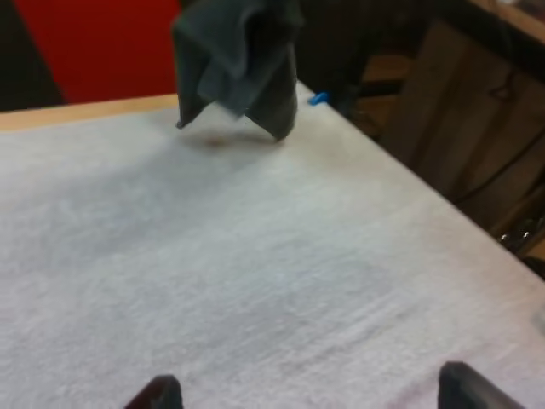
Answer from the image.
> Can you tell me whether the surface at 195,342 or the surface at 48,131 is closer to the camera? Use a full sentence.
When the surface at 195,342 and the surface at 48,131 are compared by distance to the camera, the closer is the surface at 195,342.
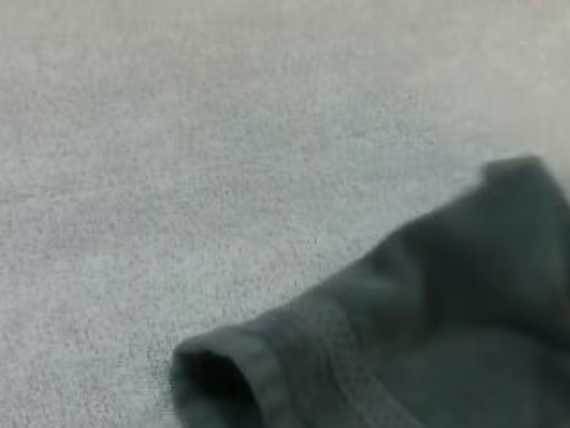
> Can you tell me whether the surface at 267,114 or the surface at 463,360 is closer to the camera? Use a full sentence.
When the surface at 267,114 and the surface at 463,360 are compared by distance to the camera, the closer is the surface at 463,360.
